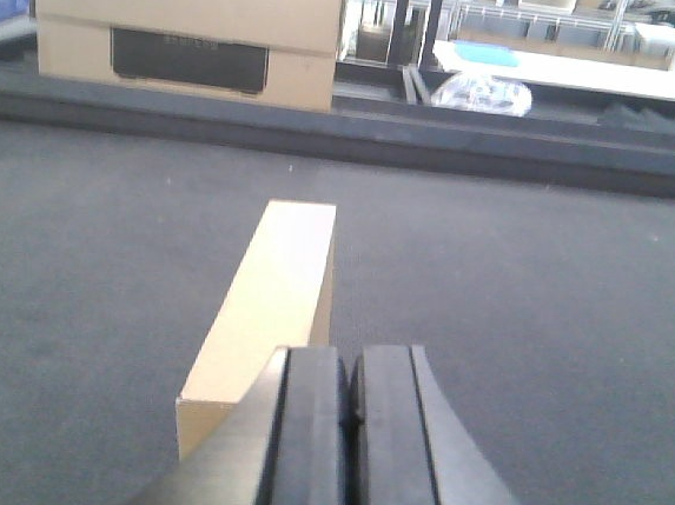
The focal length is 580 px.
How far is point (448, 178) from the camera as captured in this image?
0.956 meters

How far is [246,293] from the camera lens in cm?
34.6

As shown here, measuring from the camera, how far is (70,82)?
2.978 feet

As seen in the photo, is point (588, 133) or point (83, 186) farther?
point (588, 133)

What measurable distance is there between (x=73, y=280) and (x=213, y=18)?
0.497m

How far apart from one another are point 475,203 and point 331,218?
49.5 cm

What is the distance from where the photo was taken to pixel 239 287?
1.150ft

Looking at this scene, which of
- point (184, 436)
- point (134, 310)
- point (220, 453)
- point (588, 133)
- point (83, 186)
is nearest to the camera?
point (220, 453)

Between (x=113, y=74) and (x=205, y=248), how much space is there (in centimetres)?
43.3

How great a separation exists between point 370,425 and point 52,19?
3.225 feet

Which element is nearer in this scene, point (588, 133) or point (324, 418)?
point (324, 418)

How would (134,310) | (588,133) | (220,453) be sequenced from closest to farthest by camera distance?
1. (220,453)
2. (134,310)
3. (588,133)

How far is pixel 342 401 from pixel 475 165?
3.027 feet

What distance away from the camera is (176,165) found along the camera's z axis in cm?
86.4

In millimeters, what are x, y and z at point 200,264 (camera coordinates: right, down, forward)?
(-149, 13, 639)

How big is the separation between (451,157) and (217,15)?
0.440 meters

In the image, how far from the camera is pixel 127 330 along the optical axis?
53.3cm

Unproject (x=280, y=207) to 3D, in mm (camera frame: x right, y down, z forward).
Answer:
(-43, -34, 448)

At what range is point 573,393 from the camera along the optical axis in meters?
0.529

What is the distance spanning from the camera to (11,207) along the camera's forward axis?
704 mm

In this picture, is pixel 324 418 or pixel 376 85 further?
pixel 376 85

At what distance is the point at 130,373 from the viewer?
0.485m

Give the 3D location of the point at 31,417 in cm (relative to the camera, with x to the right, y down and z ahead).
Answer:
(-22.5, 12.1, 43.7)
